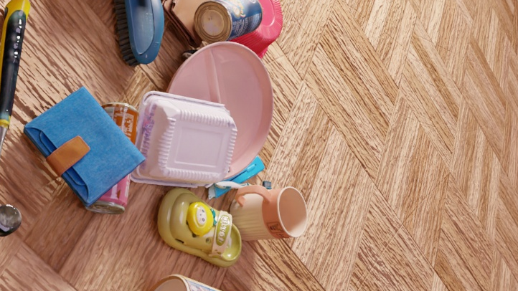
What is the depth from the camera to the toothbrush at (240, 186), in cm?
113.0
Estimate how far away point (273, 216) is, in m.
1.06
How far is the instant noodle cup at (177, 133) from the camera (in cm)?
99.0
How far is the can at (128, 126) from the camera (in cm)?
90.8
